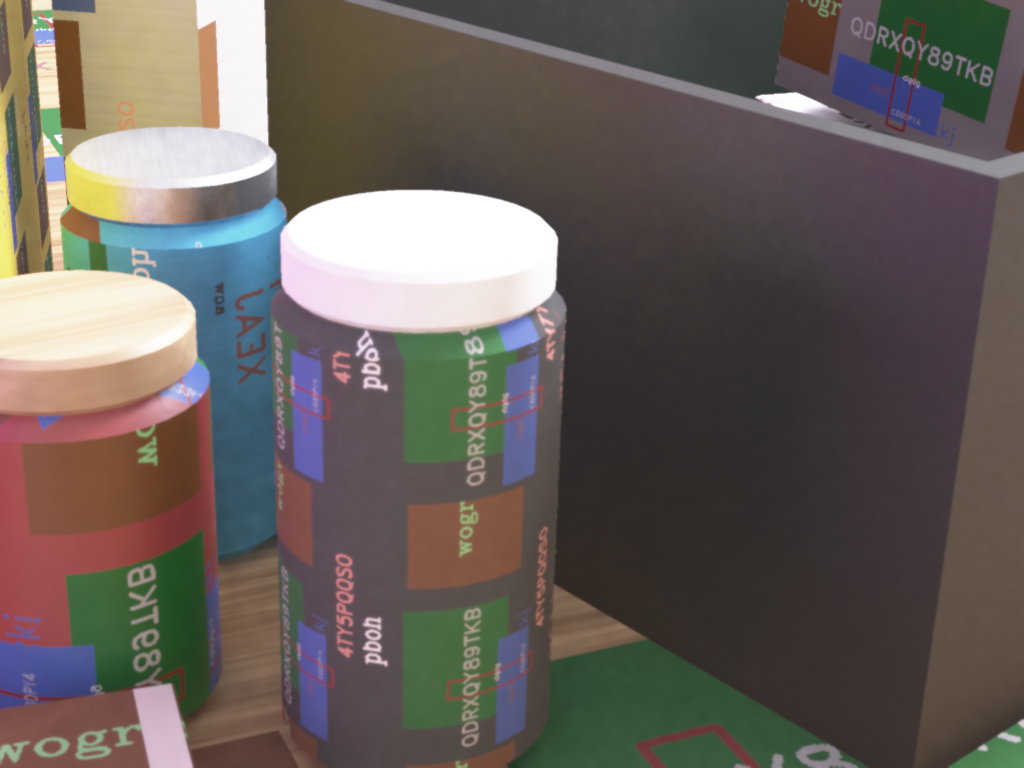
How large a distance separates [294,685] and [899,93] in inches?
12.79

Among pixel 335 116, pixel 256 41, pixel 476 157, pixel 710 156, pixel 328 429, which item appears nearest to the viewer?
pixel 328 429

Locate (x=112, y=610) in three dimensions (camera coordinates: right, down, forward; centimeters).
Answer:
(-10.3, 5.8, 44.3)

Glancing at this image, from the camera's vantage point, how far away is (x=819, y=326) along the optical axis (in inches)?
17.47

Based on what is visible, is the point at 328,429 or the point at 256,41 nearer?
the point at 328,429

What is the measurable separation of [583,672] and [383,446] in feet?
0.44

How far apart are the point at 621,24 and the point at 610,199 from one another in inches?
9.29

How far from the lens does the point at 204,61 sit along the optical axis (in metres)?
0.65

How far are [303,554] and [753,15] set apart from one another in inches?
16.46

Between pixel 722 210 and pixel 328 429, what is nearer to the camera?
pixel 328 429

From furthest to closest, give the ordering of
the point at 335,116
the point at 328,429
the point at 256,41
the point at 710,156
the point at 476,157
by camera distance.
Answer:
the point at 256,41, the point at 335,116, the point at 476,157, the point at 710,156, the point at 328,429

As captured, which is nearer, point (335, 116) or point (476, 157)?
point (476, 157)

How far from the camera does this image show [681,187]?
46.9 centimetres

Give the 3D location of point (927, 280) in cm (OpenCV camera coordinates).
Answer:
(10.0, -2.5, 41.4)

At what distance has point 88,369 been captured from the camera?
0.42 metres

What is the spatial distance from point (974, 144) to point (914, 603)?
229mm

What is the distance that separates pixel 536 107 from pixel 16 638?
21.0cm

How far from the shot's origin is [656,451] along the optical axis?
0.50 m

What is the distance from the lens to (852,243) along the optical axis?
0.43 meters

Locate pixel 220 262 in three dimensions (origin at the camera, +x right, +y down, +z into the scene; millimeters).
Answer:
(-88, -37, 517)

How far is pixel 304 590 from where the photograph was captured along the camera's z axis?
0.44 meters

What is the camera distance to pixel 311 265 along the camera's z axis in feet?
1.32

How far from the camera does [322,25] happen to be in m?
0.58
